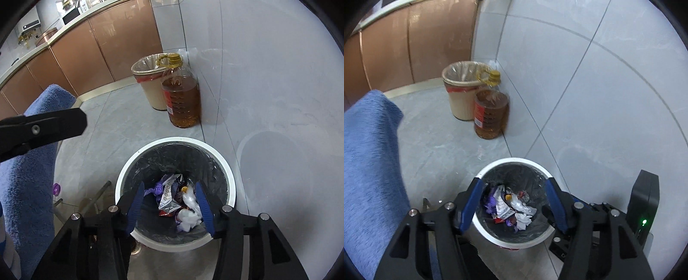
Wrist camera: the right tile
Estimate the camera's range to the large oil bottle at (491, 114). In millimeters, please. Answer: Roughly 565 mm from the viewpoint.
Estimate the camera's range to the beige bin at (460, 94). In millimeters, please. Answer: Roughly 557 mm from the viewpoint.
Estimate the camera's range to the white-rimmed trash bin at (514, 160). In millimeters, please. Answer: Roughly 367 mm from the viewpoint.
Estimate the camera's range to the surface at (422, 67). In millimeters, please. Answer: Roughly 649 mm from the viewpoint.
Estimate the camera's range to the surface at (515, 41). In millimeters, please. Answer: Roughly 437 mm from the viewpoint.
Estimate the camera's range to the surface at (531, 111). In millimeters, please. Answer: Roughly 437 mm from the viewpoint.
